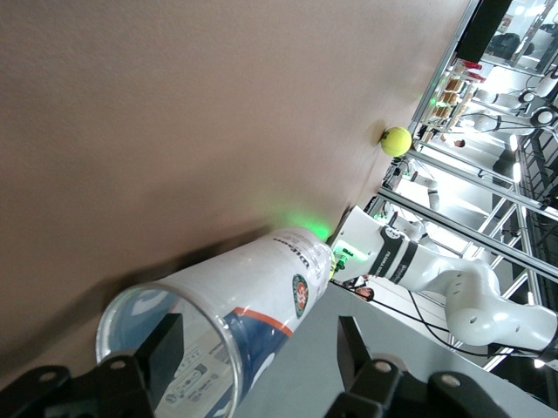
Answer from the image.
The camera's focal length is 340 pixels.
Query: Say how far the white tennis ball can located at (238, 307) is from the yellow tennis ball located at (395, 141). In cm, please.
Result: roughly 68.4 centimetres
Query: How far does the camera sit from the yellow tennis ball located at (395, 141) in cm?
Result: roughly 75.2 centimetres
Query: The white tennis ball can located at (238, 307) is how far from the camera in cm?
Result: roughly 16.0 centimetres
